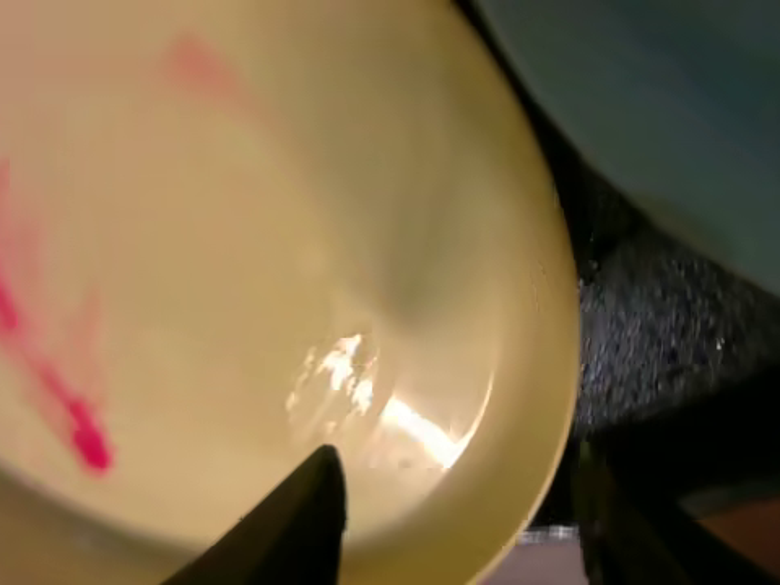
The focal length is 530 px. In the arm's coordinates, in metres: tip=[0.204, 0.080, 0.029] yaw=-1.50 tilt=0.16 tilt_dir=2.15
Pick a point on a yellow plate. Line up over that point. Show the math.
Yellow plate: at (225, 244)
Where the gripper would land: (462, 388)
Offset right in the image ≈ -0.053 m
Offset up in the image ≈ 0.030 m
Image right, in the arm's axes = (cos(yaw), sin(yaw)) = (cos(-1.50), sin(-1.50)) = (0.071, -0.997)
Image up, in the arm's axes = (-sin(yaw), cos(yaw)) = (0.997, 0.071)
Move = offset right * image right + offset up * image up = -0.053 * (0.071, -0.997) + 0.030 * (0.997, 0.071) = (0.026, 0.055) m
Goal = tip + move = (0.204, 0.080) + (0.026, 0.055) = (0.230, 0.135) m
Length of the move = sqrt(0.026^2 + 0.055^2) = 0.061 m
Lined up to begin with (within 0.02 m)? 0.061 >= 0.02, so no
